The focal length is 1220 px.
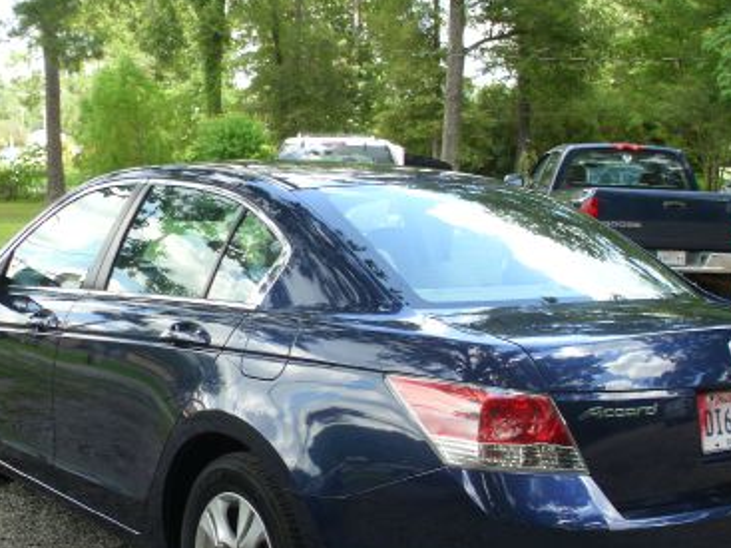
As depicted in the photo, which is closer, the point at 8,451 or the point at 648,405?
the point at 648,405

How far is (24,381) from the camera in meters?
4.69

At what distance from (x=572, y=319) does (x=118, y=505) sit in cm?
167

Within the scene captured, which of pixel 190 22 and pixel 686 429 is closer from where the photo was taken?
pixel 686 429

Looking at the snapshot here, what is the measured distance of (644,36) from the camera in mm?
37824

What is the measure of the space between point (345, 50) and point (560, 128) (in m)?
10.5

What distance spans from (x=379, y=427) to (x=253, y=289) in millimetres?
788

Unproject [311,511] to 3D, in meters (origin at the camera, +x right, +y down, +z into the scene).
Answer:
(-0.14, 0.63, 3.21)

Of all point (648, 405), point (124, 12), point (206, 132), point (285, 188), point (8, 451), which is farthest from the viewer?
point (124, 12)

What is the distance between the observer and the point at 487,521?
9.59 feet

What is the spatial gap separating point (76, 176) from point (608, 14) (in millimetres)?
20662

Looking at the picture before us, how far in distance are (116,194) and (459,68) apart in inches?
1273

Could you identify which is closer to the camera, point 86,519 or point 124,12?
point 86,519

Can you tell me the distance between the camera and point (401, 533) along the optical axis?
3.06 m

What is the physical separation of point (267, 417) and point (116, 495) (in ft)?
3.13

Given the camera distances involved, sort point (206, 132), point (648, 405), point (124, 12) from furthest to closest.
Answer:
point (124, 12) → point (206, 132) → point (648, 405)

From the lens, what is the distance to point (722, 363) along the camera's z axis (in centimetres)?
326

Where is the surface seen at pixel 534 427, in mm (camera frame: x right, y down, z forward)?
(413, 374, 2968)

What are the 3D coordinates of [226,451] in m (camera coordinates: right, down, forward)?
(-0.41, 0.53, 3.62)

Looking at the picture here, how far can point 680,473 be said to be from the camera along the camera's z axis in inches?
123

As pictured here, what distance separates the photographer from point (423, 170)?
15.2 ft

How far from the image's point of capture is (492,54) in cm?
4248

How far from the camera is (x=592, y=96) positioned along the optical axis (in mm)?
44134
